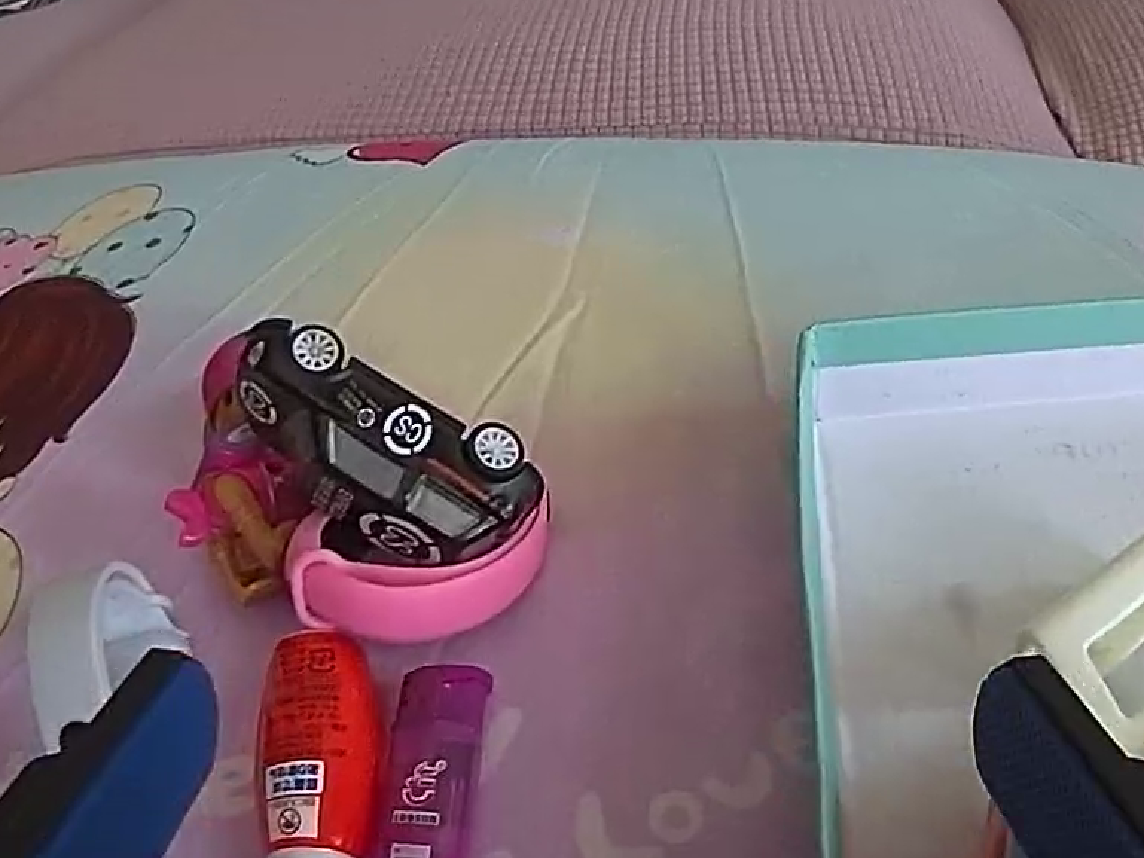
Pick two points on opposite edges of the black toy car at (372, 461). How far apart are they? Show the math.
Actual span ≈ 6.8 cm
Opposite edges: (236, 387), (508, 536)
Span in the image = √((508 - 236)² + (536 - 387)²) = 310 px
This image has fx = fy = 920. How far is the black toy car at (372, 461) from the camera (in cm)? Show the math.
Depth = focal length × actual span / span in the image = 920 × 6.8 / 310 = 20.2 cm
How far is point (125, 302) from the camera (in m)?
0.322
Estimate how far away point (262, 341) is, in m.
0.185
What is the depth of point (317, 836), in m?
0.158
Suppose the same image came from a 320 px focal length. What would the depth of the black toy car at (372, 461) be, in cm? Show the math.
Depth = focal length × actual span / span in the image = 320 × 6.8 / 310 = 7.0 cm
